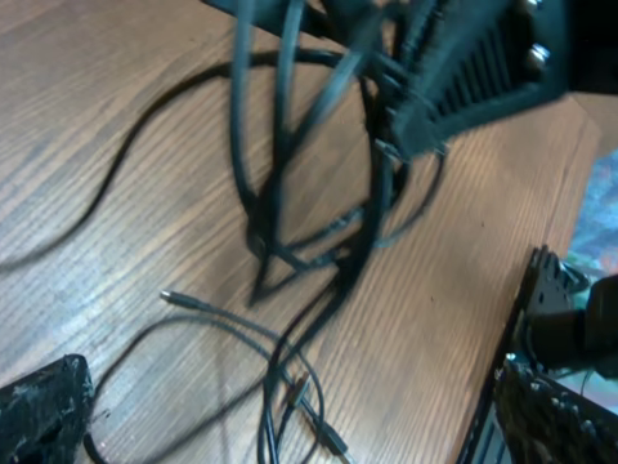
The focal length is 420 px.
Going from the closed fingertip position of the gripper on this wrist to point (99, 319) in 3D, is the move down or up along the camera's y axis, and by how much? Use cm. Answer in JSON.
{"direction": "down", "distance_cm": 3.3}

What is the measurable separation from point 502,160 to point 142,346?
1.838 feet

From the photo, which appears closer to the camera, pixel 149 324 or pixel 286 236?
pixel 149 324

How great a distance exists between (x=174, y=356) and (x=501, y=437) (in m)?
0.35

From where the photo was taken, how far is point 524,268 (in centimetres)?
57.4

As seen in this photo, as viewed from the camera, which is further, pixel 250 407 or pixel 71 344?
pixel 250 407

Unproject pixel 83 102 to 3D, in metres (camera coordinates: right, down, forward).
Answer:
(-0.202, -0.116, 0.368)

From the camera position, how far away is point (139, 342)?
1.071 feet

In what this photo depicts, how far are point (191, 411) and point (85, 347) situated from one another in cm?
9.4

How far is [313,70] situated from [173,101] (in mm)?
188

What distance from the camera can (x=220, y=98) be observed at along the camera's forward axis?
1.435 ft

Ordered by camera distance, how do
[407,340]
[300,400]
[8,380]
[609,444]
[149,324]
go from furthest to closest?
[407,340] > [300,400] > [149,324] > [8,380] > [609,444]

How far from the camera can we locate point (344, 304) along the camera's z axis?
423mm

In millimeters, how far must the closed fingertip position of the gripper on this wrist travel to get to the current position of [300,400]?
299

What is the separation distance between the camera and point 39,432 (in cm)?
7.7

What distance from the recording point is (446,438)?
428mm

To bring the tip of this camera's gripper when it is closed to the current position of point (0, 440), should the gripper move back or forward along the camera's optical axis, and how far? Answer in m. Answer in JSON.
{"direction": "back", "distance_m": 0.029}

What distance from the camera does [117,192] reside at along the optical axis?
357 millimetres

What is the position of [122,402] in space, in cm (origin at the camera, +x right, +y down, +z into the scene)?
(-13.9, 12.7, 30.7)

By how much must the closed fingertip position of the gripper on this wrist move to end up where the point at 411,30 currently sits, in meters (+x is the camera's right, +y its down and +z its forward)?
(0.038, -0.104, 0.051)

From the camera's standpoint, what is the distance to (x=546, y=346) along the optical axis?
457 mm

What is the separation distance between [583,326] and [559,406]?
42.3cm

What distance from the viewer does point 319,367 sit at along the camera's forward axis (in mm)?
390

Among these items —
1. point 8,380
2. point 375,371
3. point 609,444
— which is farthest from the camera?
point 375,371

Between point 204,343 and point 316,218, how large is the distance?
0.564 feet

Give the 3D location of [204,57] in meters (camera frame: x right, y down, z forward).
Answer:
(-0.113, -0.187, 0.445)

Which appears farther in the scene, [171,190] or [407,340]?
[407,340]
